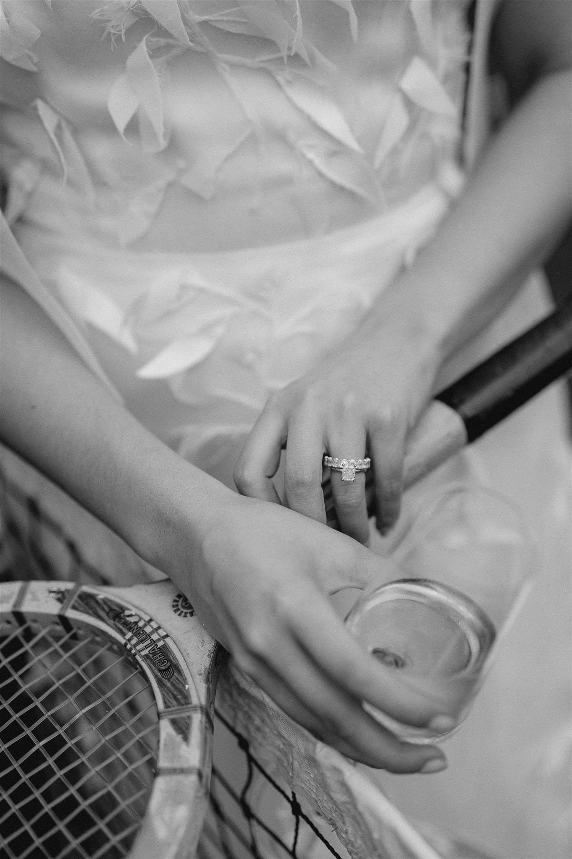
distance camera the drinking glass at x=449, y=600 15.9 in
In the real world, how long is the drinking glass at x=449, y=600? 4.1 in
